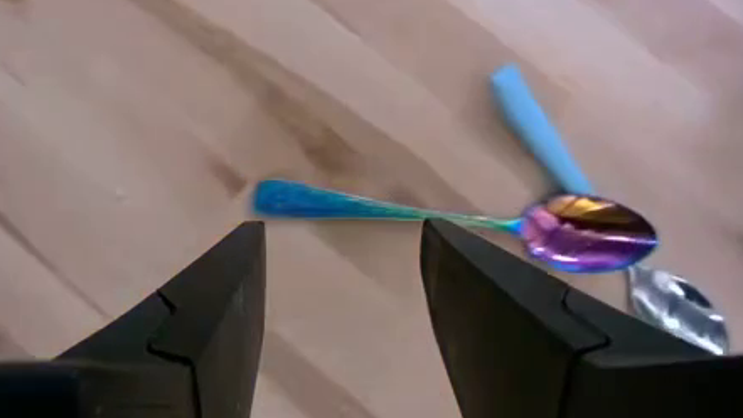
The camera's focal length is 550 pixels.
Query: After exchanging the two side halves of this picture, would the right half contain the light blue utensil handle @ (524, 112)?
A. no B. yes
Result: A
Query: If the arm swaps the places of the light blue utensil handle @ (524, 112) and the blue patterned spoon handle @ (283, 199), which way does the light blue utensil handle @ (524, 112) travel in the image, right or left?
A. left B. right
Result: A
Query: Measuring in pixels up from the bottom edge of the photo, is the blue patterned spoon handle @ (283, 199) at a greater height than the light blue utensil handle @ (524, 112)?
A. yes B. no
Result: B
